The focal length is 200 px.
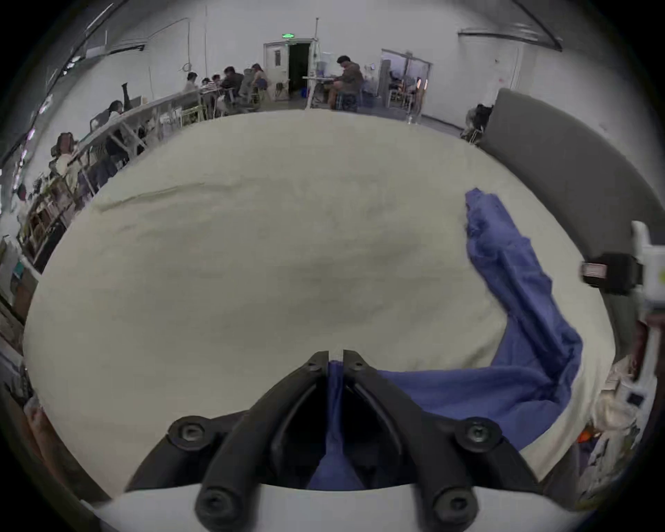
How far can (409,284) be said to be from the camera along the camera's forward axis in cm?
21.3

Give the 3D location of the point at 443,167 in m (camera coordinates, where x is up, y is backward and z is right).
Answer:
(0.291, -0.474, 0.326)

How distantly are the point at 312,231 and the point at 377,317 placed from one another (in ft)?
0.45

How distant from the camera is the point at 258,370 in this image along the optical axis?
0.485ft

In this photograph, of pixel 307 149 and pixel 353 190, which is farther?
pixel 307 149

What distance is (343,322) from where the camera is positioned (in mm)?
181

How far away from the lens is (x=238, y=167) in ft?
1.19

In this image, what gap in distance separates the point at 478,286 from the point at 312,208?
0.26 m

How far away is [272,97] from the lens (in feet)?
14.10

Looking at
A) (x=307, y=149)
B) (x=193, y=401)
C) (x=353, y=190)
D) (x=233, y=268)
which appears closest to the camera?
(x=193, y=401)

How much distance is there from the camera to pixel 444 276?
0.734 ft

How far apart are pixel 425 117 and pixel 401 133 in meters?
6.90

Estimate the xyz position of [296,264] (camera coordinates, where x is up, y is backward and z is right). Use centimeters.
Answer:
(0.2, -21.9, -4.0)

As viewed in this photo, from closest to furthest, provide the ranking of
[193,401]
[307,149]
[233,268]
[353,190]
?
[193,401], [233,268], [353,190], [307,149]

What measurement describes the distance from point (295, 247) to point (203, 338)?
146mm

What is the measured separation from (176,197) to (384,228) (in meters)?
0.39

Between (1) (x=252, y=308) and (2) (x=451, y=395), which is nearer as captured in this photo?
(2) (x=451, y=395)

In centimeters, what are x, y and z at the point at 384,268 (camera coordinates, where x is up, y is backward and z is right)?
(-0.2, -22.4, 6.0)

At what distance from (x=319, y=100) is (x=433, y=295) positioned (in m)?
4.66

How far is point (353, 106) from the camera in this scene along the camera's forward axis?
11.571 feet

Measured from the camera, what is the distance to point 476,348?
0.16 m

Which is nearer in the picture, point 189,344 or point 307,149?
point 189,344

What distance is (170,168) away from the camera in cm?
38.1
